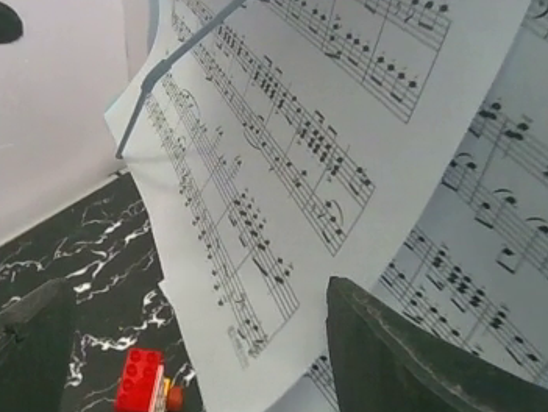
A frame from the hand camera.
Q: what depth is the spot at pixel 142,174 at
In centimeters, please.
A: 29 cm.
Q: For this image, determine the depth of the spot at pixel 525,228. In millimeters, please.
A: 120 mm.
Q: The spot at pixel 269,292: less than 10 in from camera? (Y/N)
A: Y.
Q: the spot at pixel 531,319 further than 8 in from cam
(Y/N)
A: N.
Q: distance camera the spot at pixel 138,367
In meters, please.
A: 0.56 m.
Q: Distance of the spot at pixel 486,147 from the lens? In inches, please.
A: 5 in.
